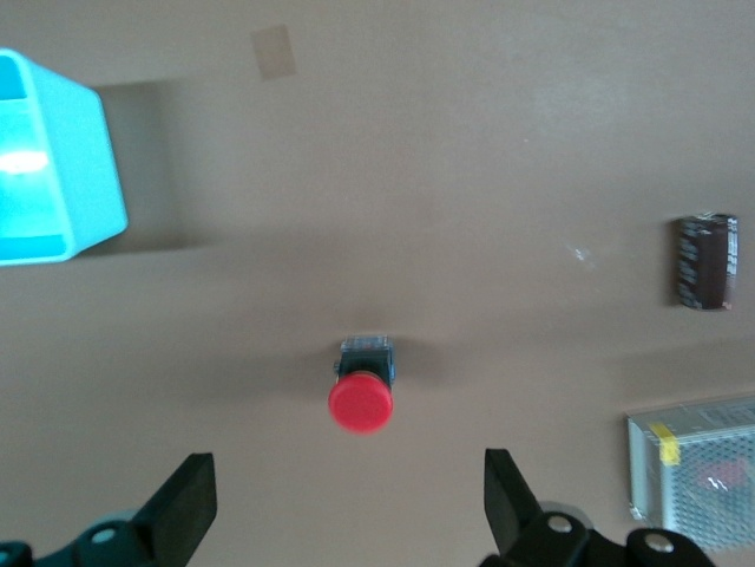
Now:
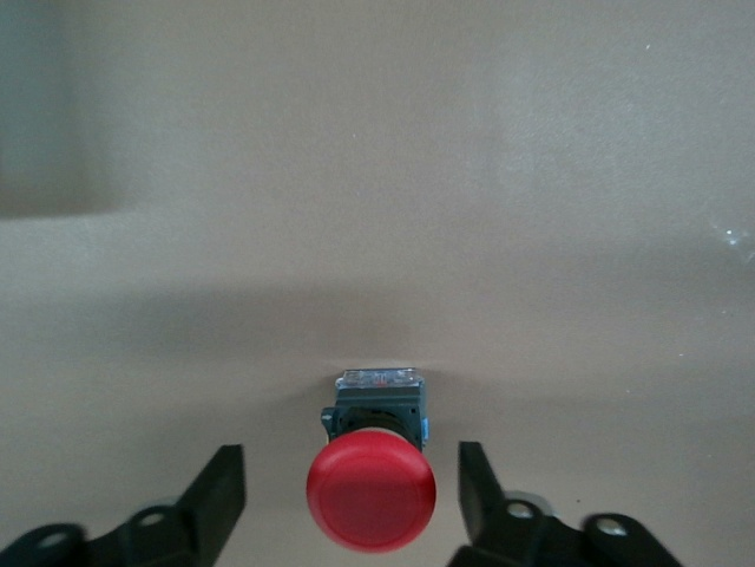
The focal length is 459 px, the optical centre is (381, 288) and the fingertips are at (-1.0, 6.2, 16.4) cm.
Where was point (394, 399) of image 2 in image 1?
[374, 358]
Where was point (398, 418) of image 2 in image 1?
[375, 369]
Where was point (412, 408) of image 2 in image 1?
[384, 363]
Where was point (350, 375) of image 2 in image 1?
[349, 342]
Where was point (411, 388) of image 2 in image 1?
[384, 350]
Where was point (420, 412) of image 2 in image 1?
[389, 365]
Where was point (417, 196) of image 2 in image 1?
[386, 230]
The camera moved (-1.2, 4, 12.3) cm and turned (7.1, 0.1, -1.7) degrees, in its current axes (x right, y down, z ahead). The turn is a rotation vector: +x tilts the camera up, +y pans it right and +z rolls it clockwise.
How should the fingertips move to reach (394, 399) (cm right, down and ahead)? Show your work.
Same point in image 1: (374, 358)
Lens distortion: small
Corrected for the turn = (374, 358) rotated by (-7.1, -0.1, 1.7) degrees = (370, 417)
Shift in x = 370 - 394 = -24 px
Pixels from centre = 370 - 381 = -11 px
Depth = (focal length * move right - pixels from centre * move ahead) / shift = (459 * (-1.2) - (-11) * 12.3) / (-24) = (-550.8 - (-135.3)) / (-24) = -415.5 / (-24) = 17.3 cm
Right of the camera = (x - centre x) * depth / focal length = (394 - 381) * 17.3 / 459 = 0.5 cm
Down from the camera = (y - centre y) * depth / focal length = (399 - 288) * 17.3 / 459 = 4.2 cm
From the fingertips = (right, down, depth) - fingertips = (0.5, 4.2, 17.3) - (-1.0, 6.2, 16.4) = (1.5, -2.0, 0.9) cm
Is that point where the fingertips would close? no
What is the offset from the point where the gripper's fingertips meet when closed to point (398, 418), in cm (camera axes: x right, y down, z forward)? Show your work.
Same point in image 1: (375, 369)
Lens distortion: small
Corrected for the turn = (375, 369) rotated by (-7.1, -0.1, 1.7) degrees = (371, 429)
Shift in x = 371 - 398 = -27 px
Pixels from centre = 371 - 381 = -10 px
Depth = (focal length * move right - pixels from centre * move ahead) / shift = (459 * (-1.2) - (-10) * 12.3) / (-27) = (-550.8 - (-123)) / (-27) = -427.8 / (-27) = 15.8 cm
Right of the camera = (x - centre x) * depth / focal length = (398 - 381) * 15.8 / 459 = 0.6 cm
Down from the camera = (y - centre y) * depth / focal length = (418 - 288) * 15.8 / 459 = 4.5 cm
From the fingertips = (right, down, depth) - fingertips = (0.6, 4.5, 15.8) - (-1.0, 6.2, 16.4) = (1.6, -1.7, -0.6) cm
Is that point where the fingertips would close? maybe
